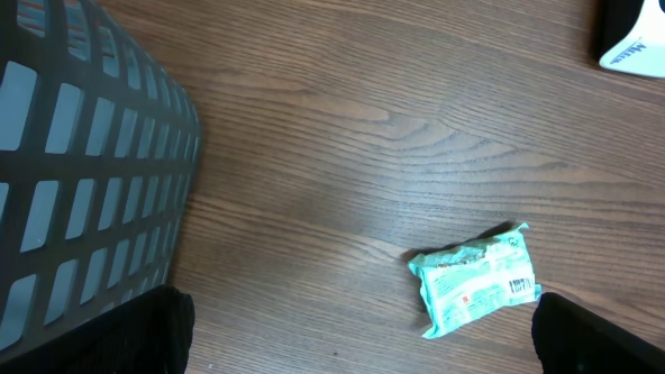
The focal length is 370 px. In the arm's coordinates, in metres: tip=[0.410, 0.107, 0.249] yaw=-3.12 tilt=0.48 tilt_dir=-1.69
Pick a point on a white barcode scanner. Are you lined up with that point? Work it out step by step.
White barcode scanner: pixel (659, 43)
Going straight down, the gripper lands at: (339, 219)
Gap right in the image ~ 0.271 m
Gap up in the image ~ 0.157 m
Image right, in the arm's axes = (cos(yaw), sin(yaw)) = (cos(-3.12), sin(-3.12)) = (-1.000, -0.022)
Image up, in the arm's axes = (-sin(yaw), cos(yaw)) = (0.022, -1.000)
Move = gap right * image right + gap up * image up = 0.271 * (-1.000, -0.022) + 0.157 * (0.022, -1.000) = (-0.268, -0.163) m
Target = tip + move = (0.410, 0.107) + (-0.268, -0.163) = (0.142, -0.056) m
Length of the move = sqrt((-0.268)**2 + (-0.163)**2) = 0.314 m
Lined up (within 0.02 m)? 0.314 >= 0.02, so no
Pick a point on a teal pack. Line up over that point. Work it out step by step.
Teal pack: pixel (477, 274)
Going straight down, the gripper lands at: (339, 219)
Gap right in the image ~ 0.127 m
Gap up in the image ~ -0.048 m
Image right, in the arm's axes = (cos(yaw), sin(yaw)) = (cos(-3.12), sin(-3.12)) = (-1.000, -0.022)
Image up, in the arm's axes = (-sin(yaw), cos(yaw)) = (0.022, -1.000)
Move = gap right * image right + gap up * image up = 0.127 * (-1.000, -0.022) + (-0.048) * (0.022, -1.000) = (-0.128, 0.045) m
Target = tip + move = (0.410, 0.107) + (-0.128, 0.045) = (0.282, 0.152) m
Length of the move = sqrt((-0.128)**2 + 0.045**2) = 0.136 m
Lined up to begin with (within 0.02 m)? 0.136 >= 0.02, so no
